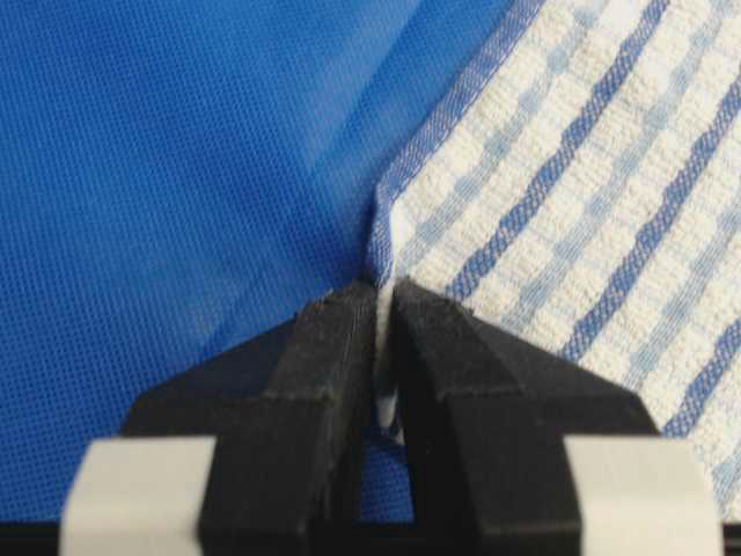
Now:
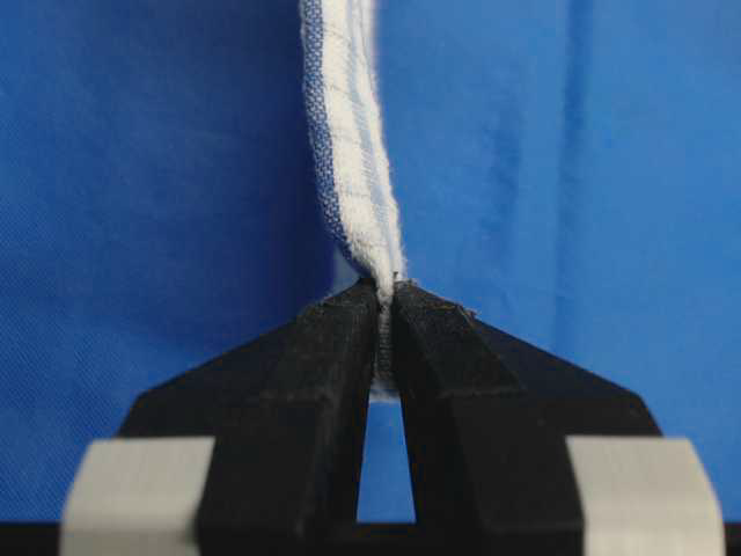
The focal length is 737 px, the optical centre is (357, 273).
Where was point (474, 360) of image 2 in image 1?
on the gripper
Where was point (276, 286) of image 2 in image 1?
out of view
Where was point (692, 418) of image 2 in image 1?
out of view
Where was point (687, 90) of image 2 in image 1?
out of view
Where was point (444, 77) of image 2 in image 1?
out of view
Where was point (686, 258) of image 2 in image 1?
out of view
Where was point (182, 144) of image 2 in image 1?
out of view
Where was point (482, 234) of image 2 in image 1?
out of view
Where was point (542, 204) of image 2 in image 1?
out of view
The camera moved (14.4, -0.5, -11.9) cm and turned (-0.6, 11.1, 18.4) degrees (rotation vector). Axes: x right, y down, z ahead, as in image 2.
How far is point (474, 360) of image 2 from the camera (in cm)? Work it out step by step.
Match in image 1: it moves with the camera, so can't triangulate
Estimated depth ≈ 9.4 cm
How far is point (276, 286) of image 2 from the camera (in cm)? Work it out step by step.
Match in image 1: out of view, so can't triangulate
Estimated depth ≈ 30.5 cm
